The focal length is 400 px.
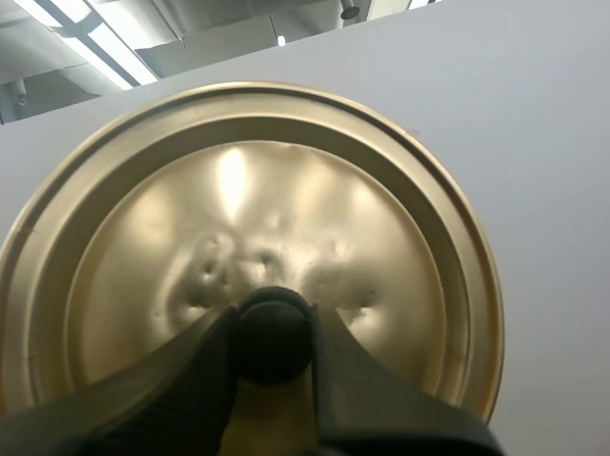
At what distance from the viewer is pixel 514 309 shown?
40.3cm

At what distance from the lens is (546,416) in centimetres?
40.8

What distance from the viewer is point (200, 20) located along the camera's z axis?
316.2 cm

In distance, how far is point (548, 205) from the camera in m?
0.397

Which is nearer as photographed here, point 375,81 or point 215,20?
point 375,81

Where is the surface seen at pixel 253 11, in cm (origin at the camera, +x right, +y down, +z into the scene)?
(-39.4, -167.9, 304.8)

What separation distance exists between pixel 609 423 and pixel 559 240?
203 mm

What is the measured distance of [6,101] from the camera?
310.8 cm

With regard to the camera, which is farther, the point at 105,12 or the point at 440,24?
the point at 105,12

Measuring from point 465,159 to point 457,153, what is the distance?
0.034 feet

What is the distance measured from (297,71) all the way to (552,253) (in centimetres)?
32.3

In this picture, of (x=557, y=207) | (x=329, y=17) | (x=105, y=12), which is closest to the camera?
(x=557, y=207)

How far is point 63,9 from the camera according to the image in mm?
2279

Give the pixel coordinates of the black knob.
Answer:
(274, 321)

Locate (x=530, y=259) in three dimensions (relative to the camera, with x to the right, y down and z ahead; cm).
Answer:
(23.2, 3.3, 40.0)

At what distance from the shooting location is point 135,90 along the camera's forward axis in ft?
1.373

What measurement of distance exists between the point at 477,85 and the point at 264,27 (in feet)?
10.160

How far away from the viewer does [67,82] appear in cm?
310.3
